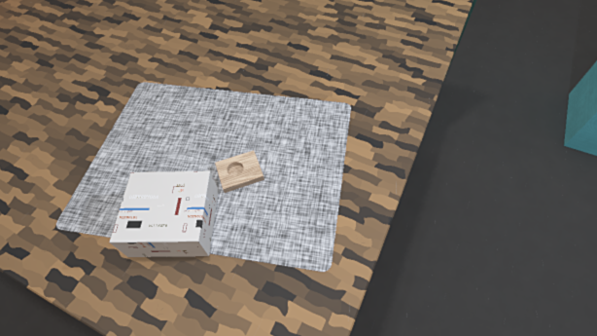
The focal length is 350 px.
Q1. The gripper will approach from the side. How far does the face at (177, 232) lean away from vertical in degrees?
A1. 90

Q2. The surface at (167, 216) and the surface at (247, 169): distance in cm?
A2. 13.7

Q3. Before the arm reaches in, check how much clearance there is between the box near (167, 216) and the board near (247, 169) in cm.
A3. 0.7

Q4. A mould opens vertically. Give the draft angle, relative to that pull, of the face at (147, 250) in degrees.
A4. 0

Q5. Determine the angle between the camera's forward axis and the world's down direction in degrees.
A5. 33

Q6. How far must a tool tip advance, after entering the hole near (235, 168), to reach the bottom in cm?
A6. 1.0

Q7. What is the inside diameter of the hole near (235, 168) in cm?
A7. 2.6

